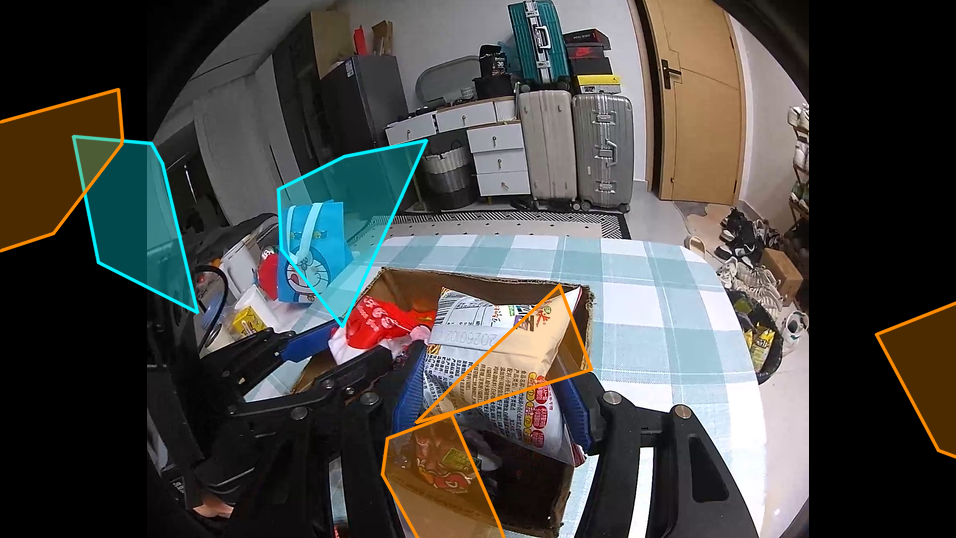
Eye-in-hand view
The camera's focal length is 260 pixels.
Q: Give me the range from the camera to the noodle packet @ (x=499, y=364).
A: 10cm.
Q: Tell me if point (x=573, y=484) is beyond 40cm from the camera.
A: Nope.
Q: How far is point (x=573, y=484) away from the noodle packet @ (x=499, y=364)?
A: 16cm.
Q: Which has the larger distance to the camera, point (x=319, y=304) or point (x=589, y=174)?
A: Point (x=589, y=174).
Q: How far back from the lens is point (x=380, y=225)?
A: 208cm.
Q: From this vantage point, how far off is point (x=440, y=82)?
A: 173cm.
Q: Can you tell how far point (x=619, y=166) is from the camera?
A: 143cm.
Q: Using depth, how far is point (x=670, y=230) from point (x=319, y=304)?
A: 190cm.
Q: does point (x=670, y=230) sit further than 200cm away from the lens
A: Nope.
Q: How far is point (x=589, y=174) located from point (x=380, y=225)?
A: 177cm.
